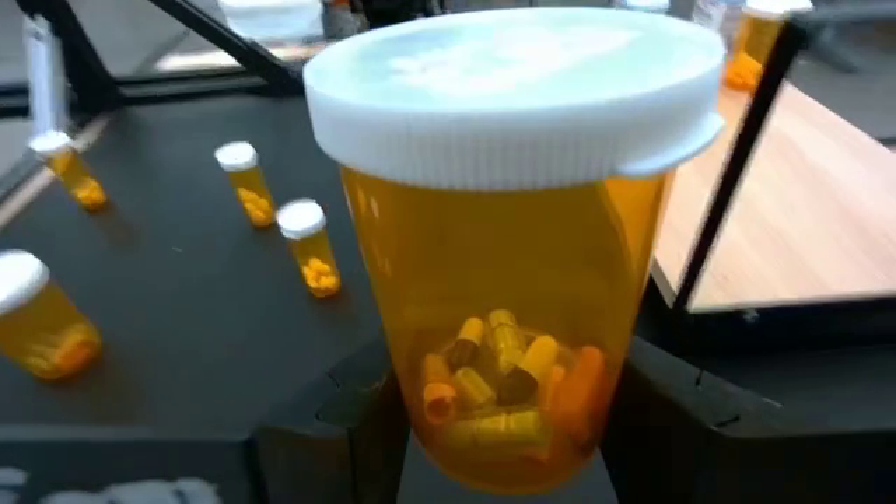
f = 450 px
Using the white-capped orange medicine bottle located at x=511, y=119 as the anchor, say whether the small bottle located at x=300, y=216 is right or left of it in the image.
left
The small bottle located at x=300, y=216 is staying where it is; to get the white-capped orange medicine bottle located at x=511, y=119 there, must it go farther from the camera or closer to it?
farther
Hey, can you tell me if the small bottle located at x=300, y=216 is wider than 0.01 m?
yes
